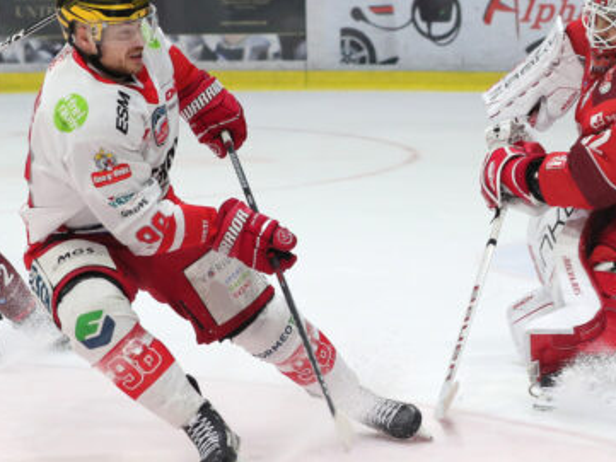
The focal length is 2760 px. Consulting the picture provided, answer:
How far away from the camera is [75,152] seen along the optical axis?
4.93 m

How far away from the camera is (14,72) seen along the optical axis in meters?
20.8

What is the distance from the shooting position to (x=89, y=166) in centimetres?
493

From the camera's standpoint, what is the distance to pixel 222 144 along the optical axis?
6114 mm

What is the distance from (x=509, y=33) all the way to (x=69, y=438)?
14.2 m

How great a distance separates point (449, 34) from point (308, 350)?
577 inches

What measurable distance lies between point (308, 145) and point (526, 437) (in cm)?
924

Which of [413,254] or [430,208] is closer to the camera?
[413,254]

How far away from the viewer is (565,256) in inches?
240

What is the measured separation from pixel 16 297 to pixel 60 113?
2.44 metres

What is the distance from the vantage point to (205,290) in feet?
17.7

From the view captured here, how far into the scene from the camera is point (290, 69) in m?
20.6

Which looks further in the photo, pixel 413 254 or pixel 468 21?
pixel 468 21

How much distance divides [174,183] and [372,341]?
208 inches

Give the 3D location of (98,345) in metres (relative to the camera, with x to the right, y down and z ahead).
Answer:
(-0.38, 0.21, 5.02)

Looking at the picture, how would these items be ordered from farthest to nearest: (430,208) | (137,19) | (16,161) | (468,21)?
(468,21)
(16,161)
(430,208)
(137,19)

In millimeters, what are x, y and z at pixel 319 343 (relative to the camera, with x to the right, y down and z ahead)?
(24, 225, 5514)

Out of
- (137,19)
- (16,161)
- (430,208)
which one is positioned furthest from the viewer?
(16,161)

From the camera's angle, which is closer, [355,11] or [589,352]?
[589,352]

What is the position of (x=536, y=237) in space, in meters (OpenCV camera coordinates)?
(0.54, 0.02, 6.50)

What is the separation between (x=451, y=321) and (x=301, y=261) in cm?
161

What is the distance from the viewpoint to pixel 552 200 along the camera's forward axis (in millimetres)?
5844

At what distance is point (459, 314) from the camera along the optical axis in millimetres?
7635
